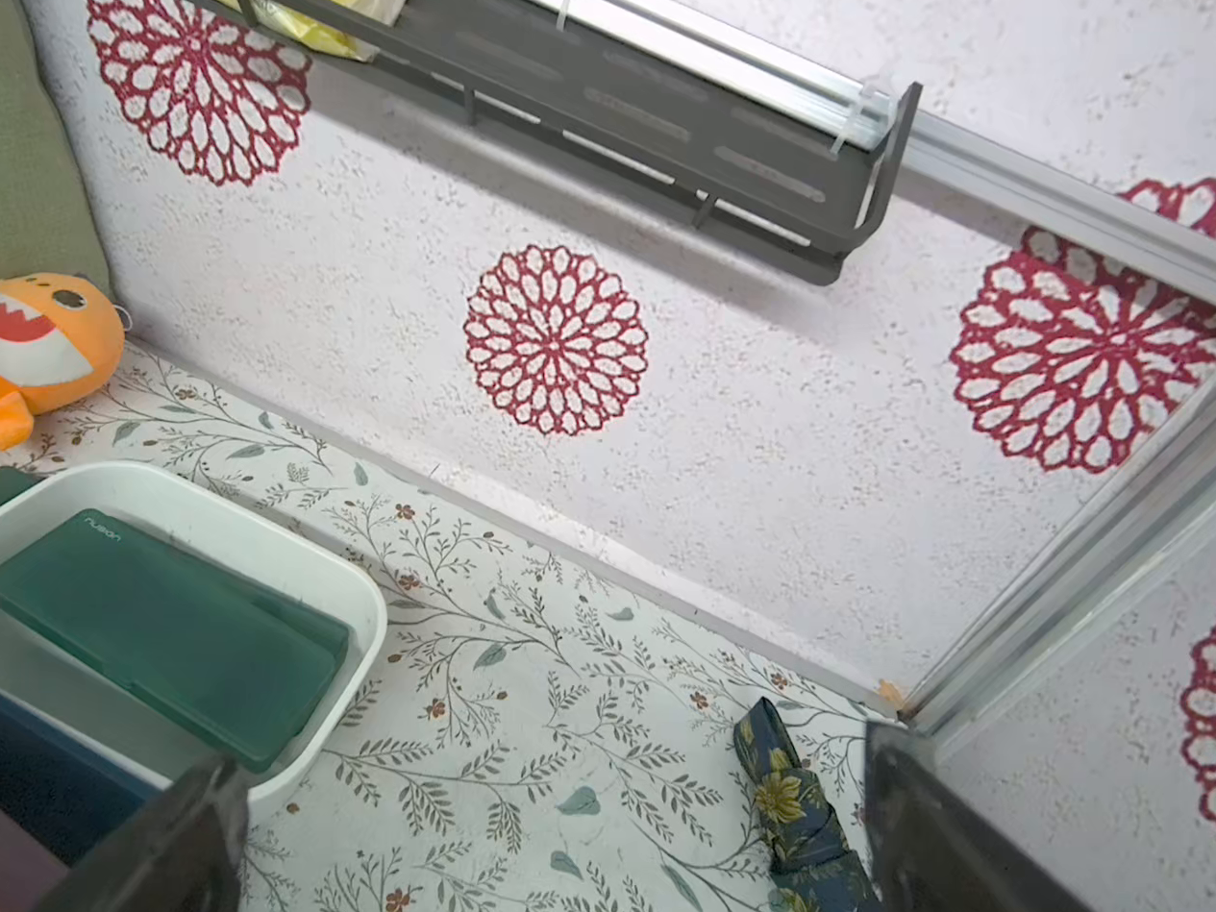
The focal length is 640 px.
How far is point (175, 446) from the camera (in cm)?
57.0
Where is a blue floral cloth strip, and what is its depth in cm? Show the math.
Pixel: (816, 869)
Edges: (774, 882), (850, 847)
Span in pixels = sqrt((850 - 774)^2 + (882 - 847)^2) = 84 px
Real span: about 5.5 cm
Depth = focal length * real span / span in pixels = 640 * 5.5 / 84 = 41.9 cm
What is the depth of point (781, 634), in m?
0.648
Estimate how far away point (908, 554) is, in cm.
57.9
